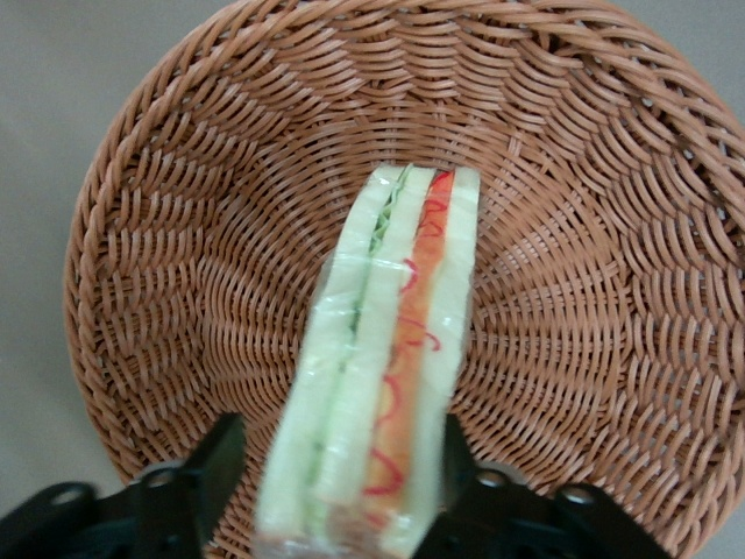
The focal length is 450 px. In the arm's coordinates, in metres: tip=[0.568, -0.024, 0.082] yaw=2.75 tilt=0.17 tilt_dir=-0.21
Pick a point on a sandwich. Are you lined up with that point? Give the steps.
Sandwich: pixel (390, 351)
Where the gripper would land: (342, 430)
Offset right in the picture ~ 0.020 m
Offset up in the picture ~ 0.036 m
Picture right, in the arm's axes = (cos(yaw), sin(yaw)) = (cos(2.75), sin(2.75)) = (-0.924, 0.382)
Picture up, in the arm's axes = (-sin(yaw), cos(yaw)) = (-0.382, -0.924)
Move = offset right * picture right + offset up * picture up = 0.020 * (-0.924, 0.382) + 0.036 * (-0.382, -0.924) = (-0.032, -0.026) m
Goal = tip + move = (0.568, -0.024) + (-0.032, -0.026) = (0.536, -0.050) m
Length of the move = sqrt((-0.032)**2 + (-0.026)**2) = 0.041 m
Lined up (within 0.02 m)? 0.041 >= 0.02, so no
